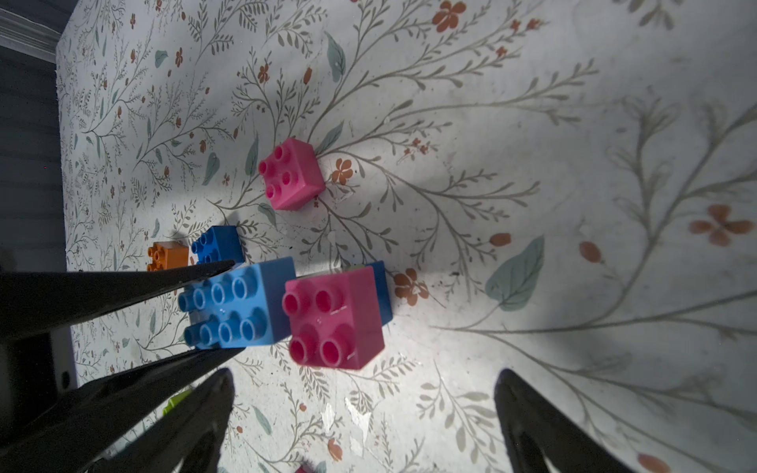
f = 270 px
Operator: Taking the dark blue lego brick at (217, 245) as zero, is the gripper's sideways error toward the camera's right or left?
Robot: right
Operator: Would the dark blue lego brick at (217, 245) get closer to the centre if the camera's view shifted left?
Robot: yes
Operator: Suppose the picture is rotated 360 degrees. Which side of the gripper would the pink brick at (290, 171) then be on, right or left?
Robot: left
